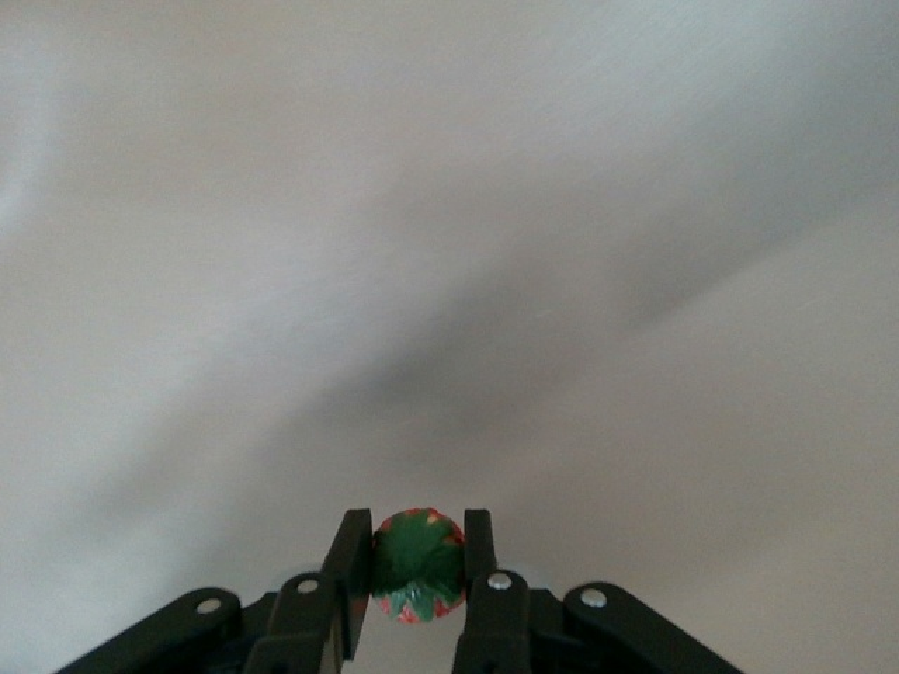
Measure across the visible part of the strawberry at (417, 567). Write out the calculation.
True size: about 3.0 cm
Opposite edges: (417, 509), (417, 622)
Size in pixels = 622 - 509 = 113 px
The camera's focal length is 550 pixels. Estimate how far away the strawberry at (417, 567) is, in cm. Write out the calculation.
Distance from the camera = focal length * true size / size in pixels = 550 * 3.0 / 113 = 14.6 cm
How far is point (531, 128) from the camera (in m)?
0.248
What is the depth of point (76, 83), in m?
0.285
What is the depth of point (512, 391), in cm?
29.9
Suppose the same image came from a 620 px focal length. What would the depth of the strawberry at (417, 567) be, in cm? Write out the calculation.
Distance from the camera = focal length * true size / size in pixels = 620 * 3.0 / 113 = 16.5 cm
